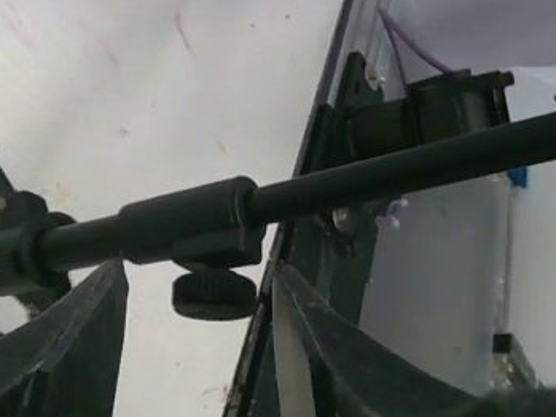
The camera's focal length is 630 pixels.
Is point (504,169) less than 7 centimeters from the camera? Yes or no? No.
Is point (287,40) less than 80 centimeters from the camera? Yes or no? Yes.
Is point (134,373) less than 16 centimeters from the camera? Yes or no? No.
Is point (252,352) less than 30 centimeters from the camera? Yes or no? No.
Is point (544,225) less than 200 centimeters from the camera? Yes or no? Yes.
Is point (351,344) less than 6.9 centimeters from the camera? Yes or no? No.
